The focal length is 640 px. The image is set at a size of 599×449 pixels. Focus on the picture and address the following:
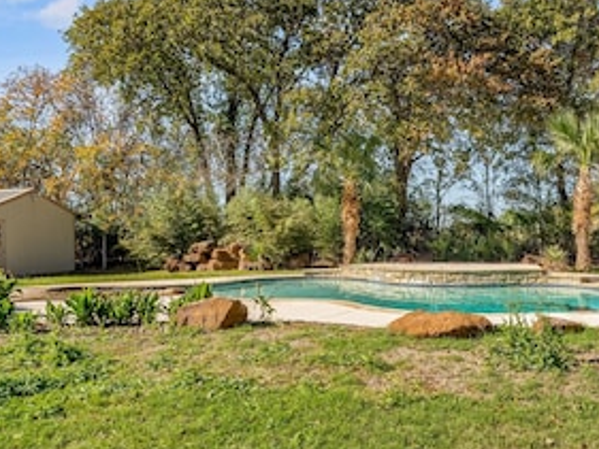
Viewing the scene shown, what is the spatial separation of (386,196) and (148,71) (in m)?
8.94

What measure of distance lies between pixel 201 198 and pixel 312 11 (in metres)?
7.23

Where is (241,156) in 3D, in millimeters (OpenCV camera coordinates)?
(-1894, -2454, 23744)

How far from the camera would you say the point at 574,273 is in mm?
15085

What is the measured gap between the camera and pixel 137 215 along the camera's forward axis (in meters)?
21.3

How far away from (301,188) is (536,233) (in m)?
8.05

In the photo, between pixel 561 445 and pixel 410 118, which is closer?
pixel 561 445

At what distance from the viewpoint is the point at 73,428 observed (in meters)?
4.89

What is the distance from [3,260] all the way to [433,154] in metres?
12.9

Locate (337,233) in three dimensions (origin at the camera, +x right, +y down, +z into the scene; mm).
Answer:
(1266, 262, 19414)

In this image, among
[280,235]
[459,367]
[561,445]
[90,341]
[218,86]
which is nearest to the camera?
[561,445]

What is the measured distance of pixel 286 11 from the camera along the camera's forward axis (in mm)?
21705

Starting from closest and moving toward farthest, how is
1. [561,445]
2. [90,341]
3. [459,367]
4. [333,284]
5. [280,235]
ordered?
1. [561,445]
2. [459,367]
3. [90,341]
4. [333,284]
5. [280,235]

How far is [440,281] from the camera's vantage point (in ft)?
48.9

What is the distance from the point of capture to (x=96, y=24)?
2237cm

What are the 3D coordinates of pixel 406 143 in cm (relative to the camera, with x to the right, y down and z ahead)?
(336, -250, 1938)

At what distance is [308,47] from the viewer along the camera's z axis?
2158 centimetres

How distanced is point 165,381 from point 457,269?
10.8 metres

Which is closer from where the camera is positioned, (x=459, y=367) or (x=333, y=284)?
(x=459, y=367)

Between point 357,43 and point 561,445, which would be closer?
point 561,445

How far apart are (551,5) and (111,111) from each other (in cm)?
1564

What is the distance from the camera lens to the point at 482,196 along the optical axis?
22130 millimetres

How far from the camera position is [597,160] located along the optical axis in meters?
15.6
